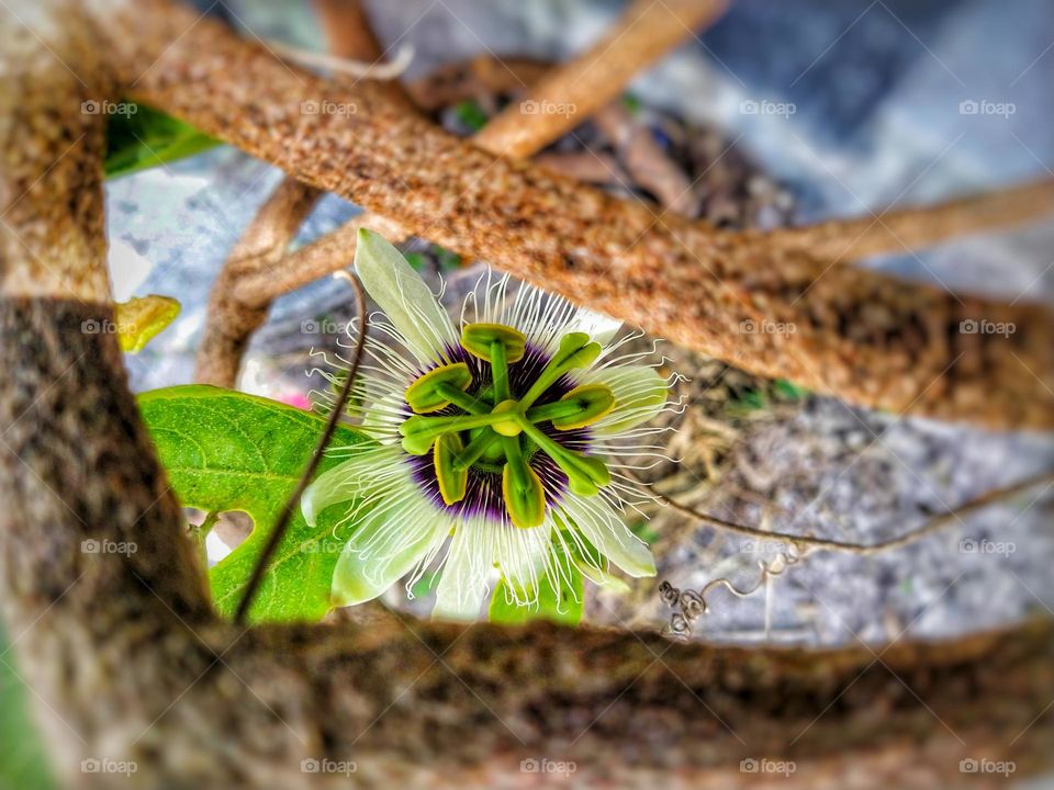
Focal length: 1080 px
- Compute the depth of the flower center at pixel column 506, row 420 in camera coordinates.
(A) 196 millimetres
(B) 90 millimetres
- A
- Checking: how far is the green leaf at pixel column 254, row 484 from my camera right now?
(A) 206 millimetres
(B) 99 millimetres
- A
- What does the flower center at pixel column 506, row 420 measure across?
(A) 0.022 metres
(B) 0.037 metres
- B
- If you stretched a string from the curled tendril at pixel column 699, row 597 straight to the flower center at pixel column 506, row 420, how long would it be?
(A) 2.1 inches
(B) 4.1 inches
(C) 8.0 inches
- A
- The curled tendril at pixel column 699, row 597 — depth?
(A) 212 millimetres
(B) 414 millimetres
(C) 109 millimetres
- A
